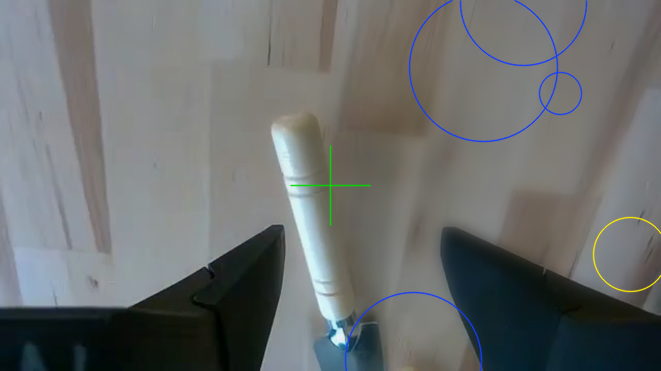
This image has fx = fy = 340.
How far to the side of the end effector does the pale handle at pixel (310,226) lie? 0.7 inches left
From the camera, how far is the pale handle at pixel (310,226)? 4.9 inches
